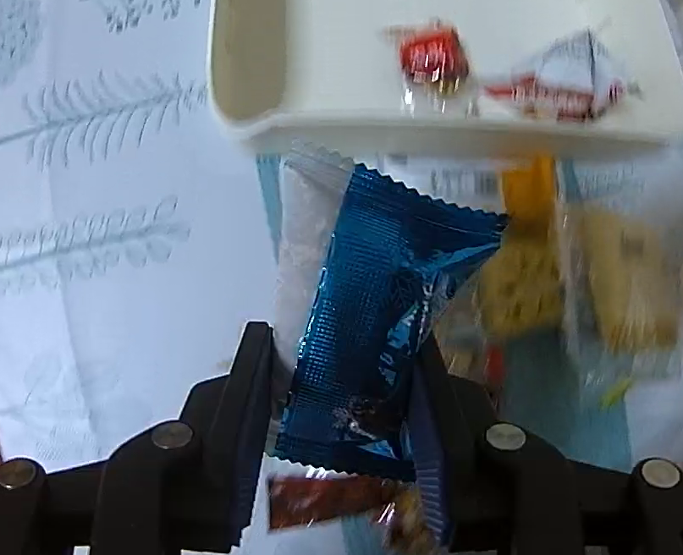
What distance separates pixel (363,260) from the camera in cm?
10.4

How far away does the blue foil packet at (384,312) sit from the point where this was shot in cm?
10.6

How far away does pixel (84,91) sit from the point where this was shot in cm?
29.9

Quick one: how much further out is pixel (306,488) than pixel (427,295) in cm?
18.7

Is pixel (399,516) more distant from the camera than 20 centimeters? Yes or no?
Yes.

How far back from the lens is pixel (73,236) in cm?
29.3

